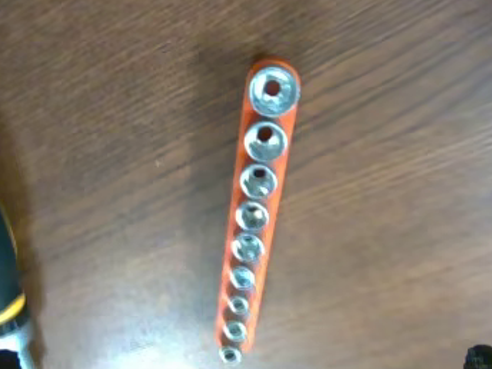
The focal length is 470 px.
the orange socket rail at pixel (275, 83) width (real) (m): 0.017
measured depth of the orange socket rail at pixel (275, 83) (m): 0.146
